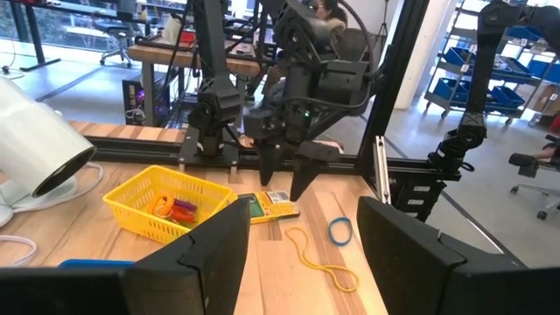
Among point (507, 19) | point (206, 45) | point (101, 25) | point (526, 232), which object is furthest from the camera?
point (101, 25)

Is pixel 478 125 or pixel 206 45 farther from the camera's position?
pixel 478 125

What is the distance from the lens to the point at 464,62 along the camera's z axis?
3.669 metres

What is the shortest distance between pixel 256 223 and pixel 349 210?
190 mm

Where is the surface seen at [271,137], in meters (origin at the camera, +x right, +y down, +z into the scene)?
(-0.016, -0.035, 0.439)

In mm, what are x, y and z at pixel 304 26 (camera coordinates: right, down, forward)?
(31, -184, 388)

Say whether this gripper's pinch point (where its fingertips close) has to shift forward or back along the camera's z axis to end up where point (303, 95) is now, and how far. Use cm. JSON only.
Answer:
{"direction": "forward", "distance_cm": 30.5}

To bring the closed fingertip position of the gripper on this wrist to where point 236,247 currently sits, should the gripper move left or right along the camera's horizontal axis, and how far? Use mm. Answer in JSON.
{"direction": "left", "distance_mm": 23}

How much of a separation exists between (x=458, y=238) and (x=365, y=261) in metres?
1.826

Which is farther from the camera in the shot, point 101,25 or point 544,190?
point 101,25

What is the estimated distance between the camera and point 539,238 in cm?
202.3

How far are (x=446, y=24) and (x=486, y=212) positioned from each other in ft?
8.912

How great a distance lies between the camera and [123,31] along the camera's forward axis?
3.609m

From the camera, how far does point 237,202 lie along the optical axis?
0.325 ft

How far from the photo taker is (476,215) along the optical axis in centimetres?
215.5

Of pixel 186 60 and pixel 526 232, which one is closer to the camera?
pixel 186 60

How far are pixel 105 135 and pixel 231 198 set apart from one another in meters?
0.403

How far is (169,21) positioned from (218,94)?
1.744 meters

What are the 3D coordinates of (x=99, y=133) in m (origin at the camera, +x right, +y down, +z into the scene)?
(-0.428, -0.063, 0.659)

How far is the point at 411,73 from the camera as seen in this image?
150.65 inches

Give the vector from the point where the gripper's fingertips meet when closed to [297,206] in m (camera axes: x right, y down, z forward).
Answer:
(0.021, 0.069, 0.433)

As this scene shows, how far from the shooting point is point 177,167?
23.30 inches

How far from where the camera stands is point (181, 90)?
2747 mm

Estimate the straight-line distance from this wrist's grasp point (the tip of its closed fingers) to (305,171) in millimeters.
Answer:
318

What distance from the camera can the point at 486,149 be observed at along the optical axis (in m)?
3.502

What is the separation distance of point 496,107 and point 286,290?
483.8cm

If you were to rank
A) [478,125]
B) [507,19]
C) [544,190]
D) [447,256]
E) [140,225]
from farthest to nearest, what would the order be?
[544,190], [478,125], [507,19], [140,225], [447,256]
